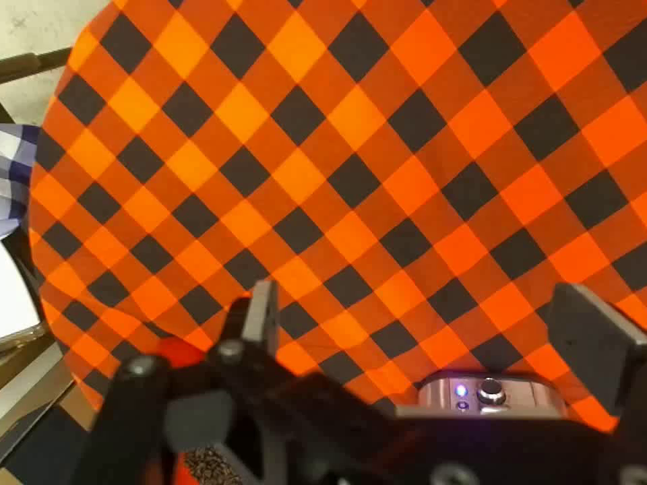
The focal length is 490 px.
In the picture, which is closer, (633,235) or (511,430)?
(511,430)

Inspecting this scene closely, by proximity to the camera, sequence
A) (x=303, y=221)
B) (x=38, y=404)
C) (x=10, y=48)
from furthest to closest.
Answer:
(x=10, y=48) → (x=38, y=404) → (x=303, y=221)

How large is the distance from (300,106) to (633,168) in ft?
0.930

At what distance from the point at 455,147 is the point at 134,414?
1.273ft

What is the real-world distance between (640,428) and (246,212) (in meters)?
0.445

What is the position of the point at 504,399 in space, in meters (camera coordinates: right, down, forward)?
(0.184, 0.160, 0.504)

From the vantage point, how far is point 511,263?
471 millimetres

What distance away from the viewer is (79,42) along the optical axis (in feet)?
1.501

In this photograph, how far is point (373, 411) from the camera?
0.089 metres

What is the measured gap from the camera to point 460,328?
0.516 m

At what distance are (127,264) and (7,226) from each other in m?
0.363

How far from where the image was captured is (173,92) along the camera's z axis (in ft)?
1.515

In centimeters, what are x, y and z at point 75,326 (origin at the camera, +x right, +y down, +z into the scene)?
(-32.2, 10.9, 63.8)

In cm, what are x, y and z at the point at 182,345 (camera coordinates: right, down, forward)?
(-17.4, 12.8, 60.9)

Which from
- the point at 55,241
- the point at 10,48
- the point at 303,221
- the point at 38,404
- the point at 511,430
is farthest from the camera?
the point at 10,48

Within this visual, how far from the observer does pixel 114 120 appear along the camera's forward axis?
1.601 feet

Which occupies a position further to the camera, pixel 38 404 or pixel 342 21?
pixel 38 404

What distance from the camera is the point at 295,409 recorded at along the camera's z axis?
0.089m

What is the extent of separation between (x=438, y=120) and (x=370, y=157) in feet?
0.221

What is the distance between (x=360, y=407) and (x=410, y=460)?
0.054 feet

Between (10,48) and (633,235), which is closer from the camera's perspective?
(633,235)

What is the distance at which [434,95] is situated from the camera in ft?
1.362

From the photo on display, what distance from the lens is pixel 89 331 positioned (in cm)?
63.8
